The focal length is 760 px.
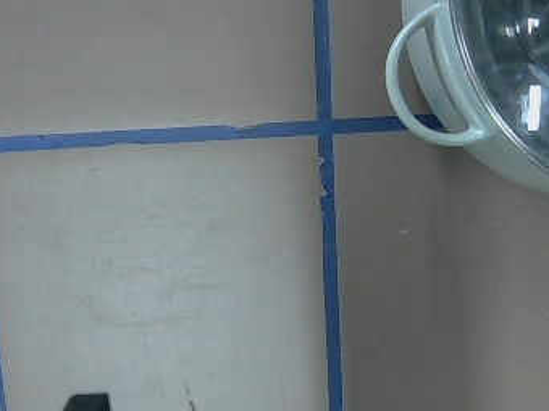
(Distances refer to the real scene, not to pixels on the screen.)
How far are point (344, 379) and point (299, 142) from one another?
0.562ft

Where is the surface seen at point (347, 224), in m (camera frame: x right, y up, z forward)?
(0.050, -0.013, 0.514)

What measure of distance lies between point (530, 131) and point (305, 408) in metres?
0.266

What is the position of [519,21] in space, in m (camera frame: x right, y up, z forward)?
(0.147, 0.111, 0.456)

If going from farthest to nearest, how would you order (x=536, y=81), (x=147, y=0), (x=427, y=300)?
(x=427, y=300) > (x=147, y=0) > (x=536, y=81)

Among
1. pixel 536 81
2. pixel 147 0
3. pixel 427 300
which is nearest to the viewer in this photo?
pixel 536 81

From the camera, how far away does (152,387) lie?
534 millimetres

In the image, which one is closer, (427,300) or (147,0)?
(147,0)

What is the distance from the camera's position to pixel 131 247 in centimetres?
51.8

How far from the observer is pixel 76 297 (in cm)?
52.4

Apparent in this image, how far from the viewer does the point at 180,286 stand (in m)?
0.522

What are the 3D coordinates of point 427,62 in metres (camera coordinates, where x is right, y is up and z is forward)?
(0.082, 0.077, 0.408)

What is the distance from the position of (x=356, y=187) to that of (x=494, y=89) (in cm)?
15.4

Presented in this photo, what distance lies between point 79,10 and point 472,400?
0.379 meters

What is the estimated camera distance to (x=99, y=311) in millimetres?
525

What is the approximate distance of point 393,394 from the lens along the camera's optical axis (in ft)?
1.752

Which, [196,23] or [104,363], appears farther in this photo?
[104,363]

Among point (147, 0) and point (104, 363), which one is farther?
point (104, 363)

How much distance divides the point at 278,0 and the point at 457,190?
173 mm

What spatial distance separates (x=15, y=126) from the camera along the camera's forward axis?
504 millimetres

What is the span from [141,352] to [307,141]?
188 millimetres

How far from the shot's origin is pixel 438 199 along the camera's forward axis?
20.12 inches

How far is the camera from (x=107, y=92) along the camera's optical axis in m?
0.500
